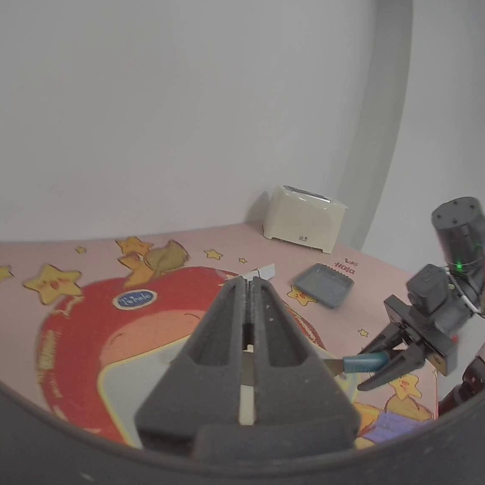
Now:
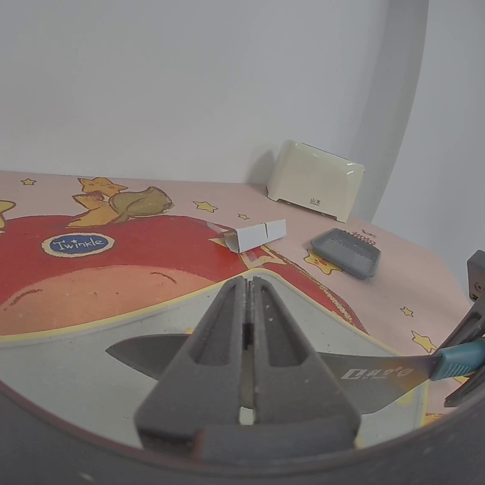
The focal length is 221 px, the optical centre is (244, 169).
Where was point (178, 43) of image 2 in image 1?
[184, 126]
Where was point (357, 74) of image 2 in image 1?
[346, 105]
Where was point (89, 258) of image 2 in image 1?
[145, 308]
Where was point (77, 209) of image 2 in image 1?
[124, 271]
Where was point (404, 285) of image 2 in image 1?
[369, 311]
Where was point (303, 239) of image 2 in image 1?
[288, 277]
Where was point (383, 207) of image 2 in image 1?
[375, 227]
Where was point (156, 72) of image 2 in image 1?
[168, 153]
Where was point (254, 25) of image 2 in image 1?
[245, 94]
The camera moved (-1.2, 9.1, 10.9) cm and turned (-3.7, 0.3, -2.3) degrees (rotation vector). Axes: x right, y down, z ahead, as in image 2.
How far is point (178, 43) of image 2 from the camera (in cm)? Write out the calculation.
Same point in image 1: (184, 126)
Lens distortion: too large to triangulate
Estimated depth ≈ 34.1 cm
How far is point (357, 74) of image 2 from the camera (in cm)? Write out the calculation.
Same point in image 1: (346, 105)
Lens distortion: too large to triangulate
Estimated depth ≈ 109.5 cm
